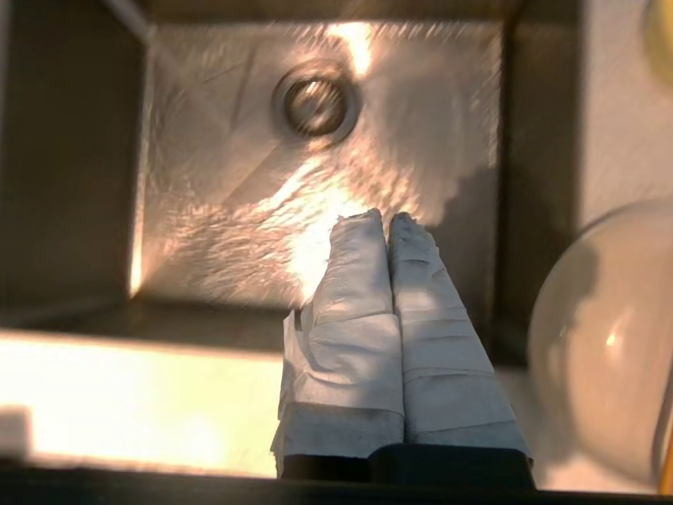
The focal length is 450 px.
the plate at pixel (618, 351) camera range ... 0.333m
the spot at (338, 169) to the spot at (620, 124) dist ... 0.329m
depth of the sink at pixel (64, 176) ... 0.485m
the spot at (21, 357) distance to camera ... 0.385m
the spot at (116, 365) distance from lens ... 0.378m
